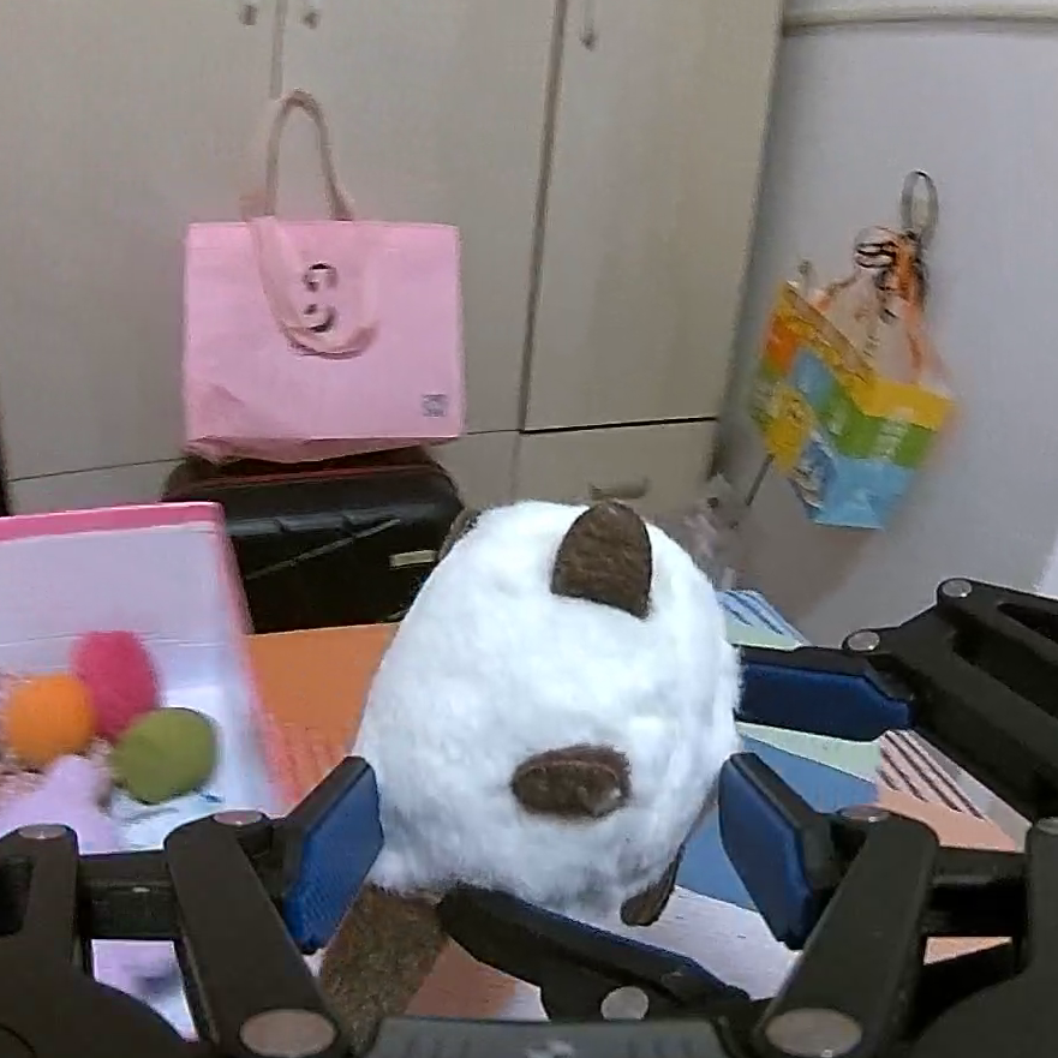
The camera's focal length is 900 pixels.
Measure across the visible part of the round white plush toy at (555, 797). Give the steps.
Actual size ≈ 6.0 cm
Endpoints: (364, 708), (679, 855)
Apparent size = sqrt((679 - 364)^2 + (855 - 708)^2) = 348 px
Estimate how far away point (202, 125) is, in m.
0.869
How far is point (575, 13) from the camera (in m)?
0.974
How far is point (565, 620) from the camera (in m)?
0.145
